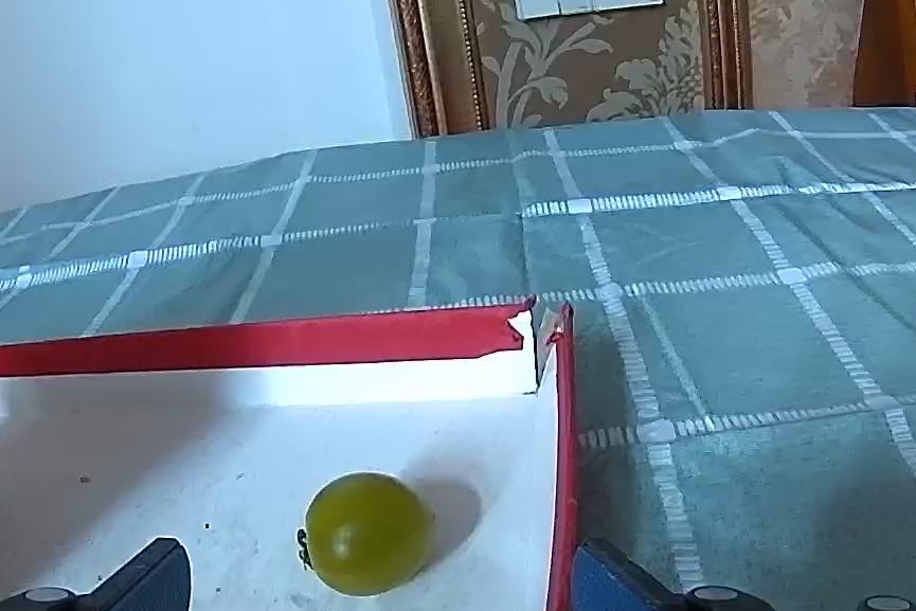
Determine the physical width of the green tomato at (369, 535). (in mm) 34
